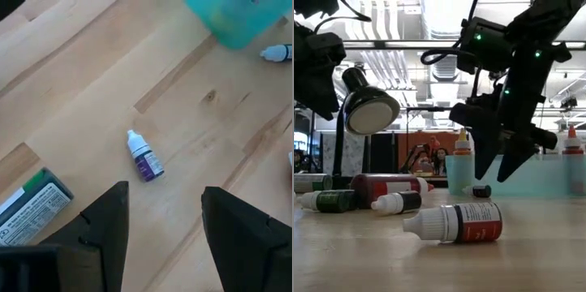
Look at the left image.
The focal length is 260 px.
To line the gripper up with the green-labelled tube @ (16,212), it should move 10.1 cm to the left and 4.9 cm down.
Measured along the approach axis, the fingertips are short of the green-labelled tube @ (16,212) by 6.1 cm.
